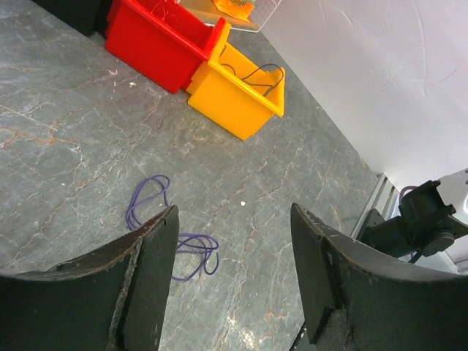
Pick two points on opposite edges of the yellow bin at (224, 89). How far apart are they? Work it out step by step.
Real size ≈ 12.0 cm
Opposite edges: (205, 62), (283, 113)
Size in the image = √((283 - 205)² + (113 - 62)²) = 93 px
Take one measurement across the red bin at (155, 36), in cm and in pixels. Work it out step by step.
Real size ≈ 12.8 cm
Opposite edges: (109, 14), (207, 60)
Size in the image = √((207 - 109)² + (60 - 14)²) = 108 px
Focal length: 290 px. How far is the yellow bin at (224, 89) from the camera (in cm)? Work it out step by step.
Depth = focal length × real size / size in the image = 290 × 12.0 / 93 = 37.4 cm
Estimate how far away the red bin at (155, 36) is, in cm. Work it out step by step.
Depth = focal length × real size / size in the image = 290 × 12.8 / 108 = 34.4 cm
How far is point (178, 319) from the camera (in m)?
0.242
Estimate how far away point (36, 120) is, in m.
0.256
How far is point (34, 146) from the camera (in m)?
0.242
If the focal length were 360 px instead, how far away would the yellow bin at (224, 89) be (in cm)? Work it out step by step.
Depth = focal length × real size / size in the image = 360 × 12.0 / 93 = 46.5 cm
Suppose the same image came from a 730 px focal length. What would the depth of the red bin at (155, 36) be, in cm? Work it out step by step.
Depth = focal length × real size / size in the image = 730 × 12.8 / 108 = 86.5 cm
